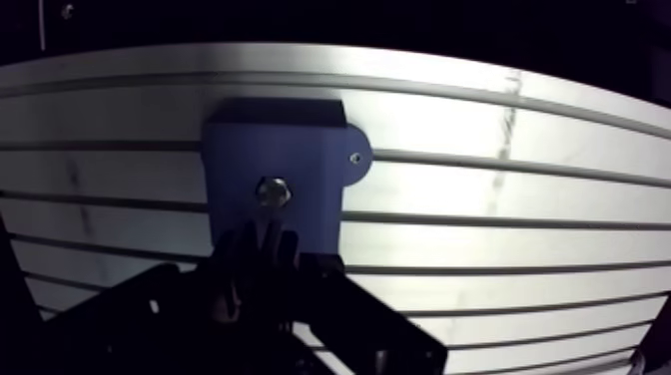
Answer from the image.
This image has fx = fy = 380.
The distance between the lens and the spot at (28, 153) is 10.2 in.
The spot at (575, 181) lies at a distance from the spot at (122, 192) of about 14.8 in.
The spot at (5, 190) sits 11.0 in from the camera.
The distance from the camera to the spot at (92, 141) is 10.3 in.
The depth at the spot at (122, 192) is 10.9 in.
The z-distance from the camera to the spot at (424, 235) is 11.7 in.
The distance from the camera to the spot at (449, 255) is 12.0 in.
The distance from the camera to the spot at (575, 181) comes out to 10.8 in.
